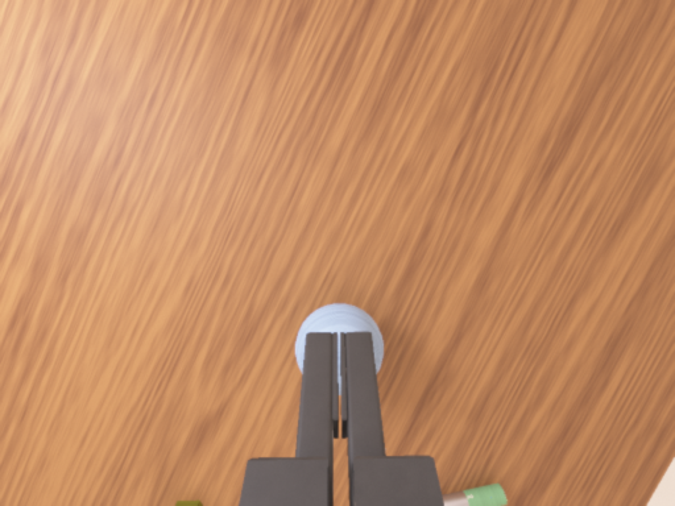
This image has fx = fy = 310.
The distance between the camera and pixel (301,33) comes out to 23.3 cm.
The depth of the battery at (477,497) is 25.4 cm.
Looking through the camera, pixel (430,137) is about 24.1 cm away.
The z-distance from the camera to pixel (448,168) is 24.4 cm.
Looking through the camera, pixel (219,87) is about 23.5 cm away.
